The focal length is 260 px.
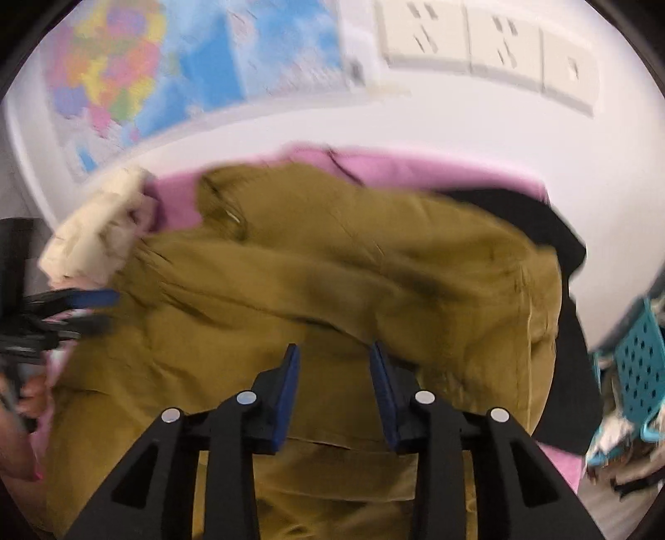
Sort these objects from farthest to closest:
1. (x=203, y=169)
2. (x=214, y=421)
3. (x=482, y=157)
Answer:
1. (x=203, y=169)
2. (x=482, y=157)
3. (x=214, y=421)

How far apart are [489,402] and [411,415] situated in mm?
49

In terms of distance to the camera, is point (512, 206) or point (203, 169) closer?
point (512, 206)

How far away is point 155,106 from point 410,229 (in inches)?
17.06

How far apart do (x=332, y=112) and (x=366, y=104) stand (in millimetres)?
42

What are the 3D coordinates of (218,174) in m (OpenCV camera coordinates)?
(-0.141, -0.135, 0.268)

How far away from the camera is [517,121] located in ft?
0.60

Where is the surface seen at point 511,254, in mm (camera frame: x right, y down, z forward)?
(118, -21, 139)

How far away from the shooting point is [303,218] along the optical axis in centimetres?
20.3

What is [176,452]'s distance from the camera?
0.05 metres

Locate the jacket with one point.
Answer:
(373,266)

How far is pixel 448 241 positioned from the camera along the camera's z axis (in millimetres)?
158

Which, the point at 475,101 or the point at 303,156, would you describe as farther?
the point at 303,156

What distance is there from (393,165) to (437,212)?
120 millimetres

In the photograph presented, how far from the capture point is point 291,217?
0.678 feet

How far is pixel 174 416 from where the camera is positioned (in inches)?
2.39

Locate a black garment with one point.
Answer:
(553, 240)

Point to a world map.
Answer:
[166, 70]

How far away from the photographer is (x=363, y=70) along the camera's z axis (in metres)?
0.20

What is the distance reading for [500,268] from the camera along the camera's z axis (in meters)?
0.13
